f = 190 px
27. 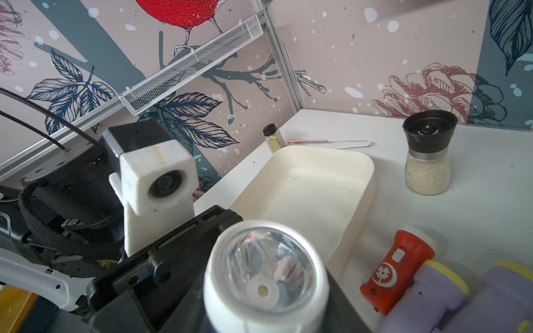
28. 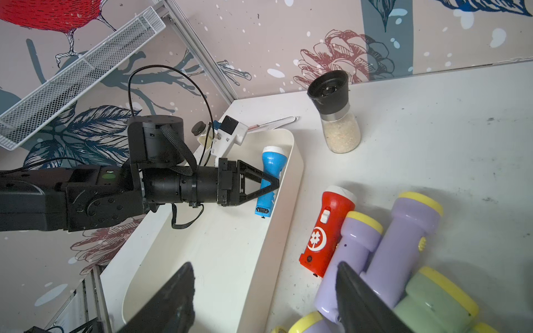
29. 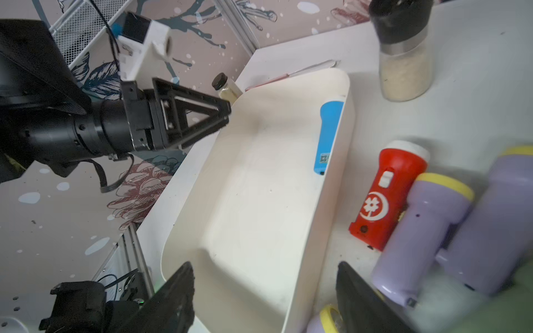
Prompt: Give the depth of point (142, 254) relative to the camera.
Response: 492 mm

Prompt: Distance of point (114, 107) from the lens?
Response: 200 mm

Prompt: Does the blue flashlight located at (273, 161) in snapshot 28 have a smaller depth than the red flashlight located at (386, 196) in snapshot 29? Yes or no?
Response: no

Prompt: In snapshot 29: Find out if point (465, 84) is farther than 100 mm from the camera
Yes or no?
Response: yes

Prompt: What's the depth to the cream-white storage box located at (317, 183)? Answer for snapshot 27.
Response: 456 mm

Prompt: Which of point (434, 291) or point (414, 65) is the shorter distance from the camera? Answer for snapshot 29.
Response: point (434, 291)

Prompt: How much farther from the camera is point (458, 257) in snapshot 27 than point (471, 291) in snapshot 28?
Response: 71 mm

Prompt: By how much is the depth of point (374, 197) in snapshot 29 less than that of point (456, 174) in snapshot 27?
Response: 123 mm

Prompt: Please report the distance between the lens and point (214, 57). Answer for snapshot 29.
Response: 658 mm

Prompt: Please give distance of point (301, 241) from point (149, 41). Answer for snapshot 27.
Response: 680 mm

